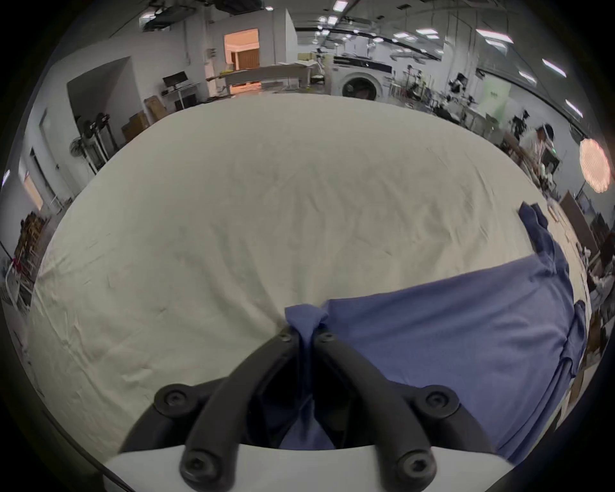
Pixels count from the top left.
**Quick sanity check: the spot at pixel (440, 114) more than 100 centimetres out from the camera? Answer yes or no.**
Yes.

